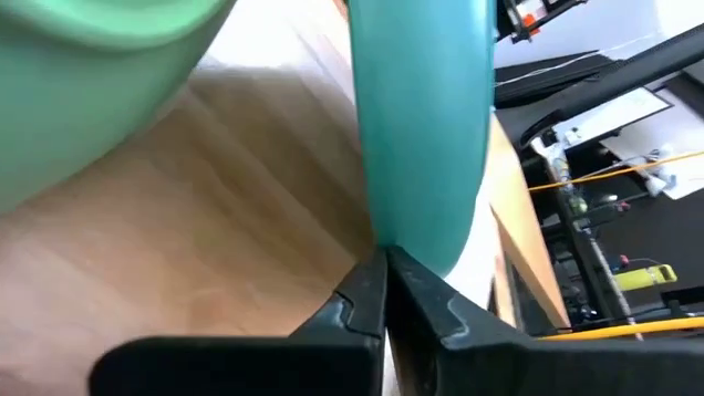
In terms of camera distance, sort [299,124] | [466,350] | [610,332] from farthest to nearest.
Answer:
[610,332] > [299,124] > [466,350]

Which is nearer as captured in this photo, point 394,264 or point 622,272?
point 394,264

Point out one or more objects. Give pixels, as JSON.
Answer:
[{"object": "light green plate", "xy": [97, 75]}]

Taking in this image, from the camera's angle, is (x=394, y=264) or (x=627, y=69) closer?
(x=394, y=264)

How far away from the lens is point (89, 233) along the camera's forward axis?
106 mm

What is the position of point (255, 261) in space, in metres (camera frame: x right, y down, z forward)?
(-0.041, 0.027, 0.153)

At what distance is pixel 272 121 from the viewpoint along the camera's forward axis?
19.9cm

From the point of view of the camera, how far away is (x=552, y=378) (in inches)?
1.38

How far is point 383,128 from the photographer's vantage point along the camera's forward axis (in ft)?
0.342

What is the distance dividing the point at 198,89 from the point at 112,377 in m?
0.152

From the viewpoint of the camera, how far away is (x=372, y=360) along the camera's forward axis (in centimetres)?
3.4

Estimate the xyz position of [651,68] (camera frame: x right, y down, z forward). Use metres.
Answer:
(1.469, -0.637, 1.742)

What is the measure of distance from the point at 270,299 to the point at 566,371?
0.133 metres

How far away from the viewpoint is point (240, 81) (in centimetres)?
18.9

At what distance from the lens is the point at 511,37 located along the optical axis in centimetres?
336.2

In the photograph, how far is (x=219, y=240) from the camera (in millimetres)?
143

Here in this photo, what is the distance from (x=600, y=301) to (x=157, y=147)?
7.031 feet

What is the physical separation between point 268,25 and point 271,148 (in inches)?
3.84
